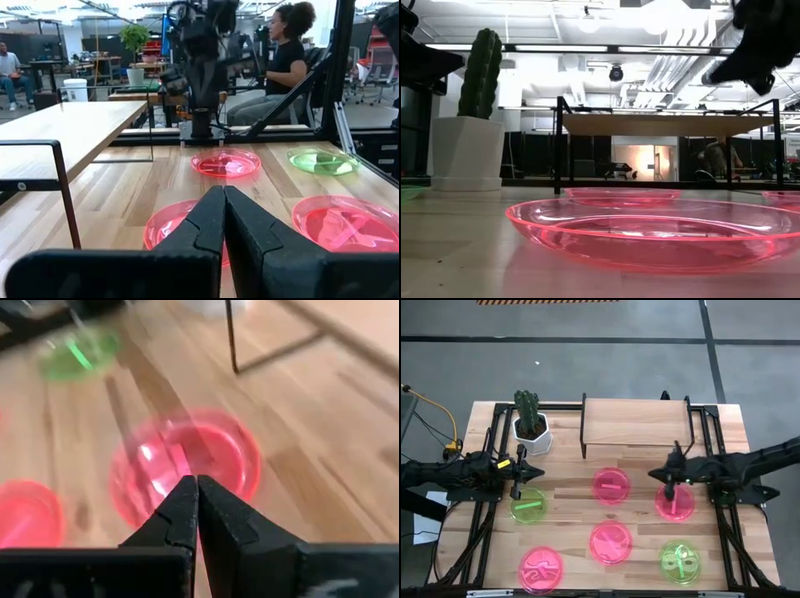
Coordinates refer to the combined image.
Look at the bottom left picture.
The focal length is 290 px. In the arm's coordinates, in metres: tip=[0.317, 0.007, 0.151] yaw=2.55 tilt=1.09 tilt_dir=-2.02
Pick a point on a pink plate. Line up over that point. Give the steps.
Pink plate: at (186, 469)
Where the gripper would land: (238, 593)
Error right in the picture ≈ -0.038 m
Error up in the picture ≈ 0.123 m
Picture right, in the arm's axes = (cos(yaw), sin(yaw)) = (cos(2.55), sin(2.55)) = (-0.830, 0.558)
Picture up, in the arm's axes = (-sin(yaw), cos(yaw)) = (-0.558, -0.830)
Move = error right × picture right + error up × picture up = -0.038 × (-0.830, 0.558) + 0.123 × (-0.558, -0.830) = (-0.037, -0.123) m
New position = tip + move = (0.317, 0.007) + (-0.037, -0.123) = (0.280, -0.116) m
Distance to move = √((-0.037)² + (-0.123)²) = 0.128 m
Lined up before the move (within 0.02 m)? 0.128 ≥ 0.02, so no
